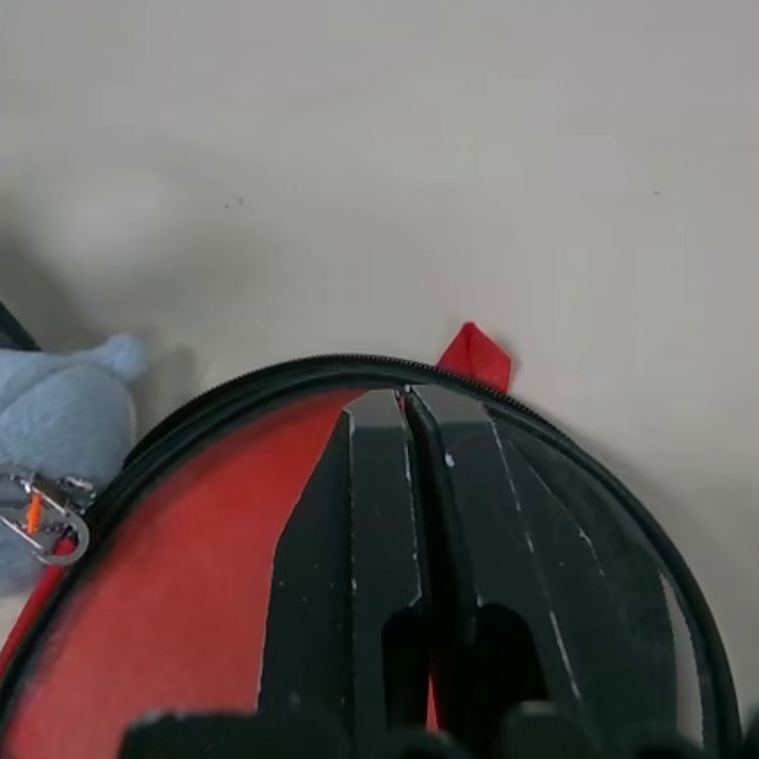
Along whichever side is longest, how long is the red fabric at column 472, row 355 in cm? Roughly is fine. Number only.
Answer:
2
